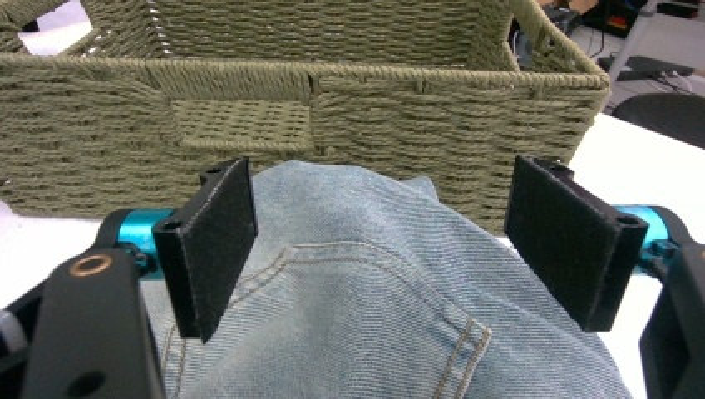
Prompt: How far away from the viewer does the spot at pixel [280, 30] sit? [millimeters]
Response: 430 mm

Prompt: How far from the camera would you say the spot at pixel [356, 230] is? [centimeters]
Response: 13.7 cm

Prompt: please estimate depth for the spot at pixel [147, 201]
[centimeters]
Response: 25.2 cm

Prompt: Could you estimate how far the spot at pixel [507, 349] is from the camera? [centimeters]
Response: 12.0 cm

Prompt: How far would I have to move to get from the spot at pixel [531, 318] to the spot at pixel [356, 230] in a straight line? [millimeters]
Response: 69 mm

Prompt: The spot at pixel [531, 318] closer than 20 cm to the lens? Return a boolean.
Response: True

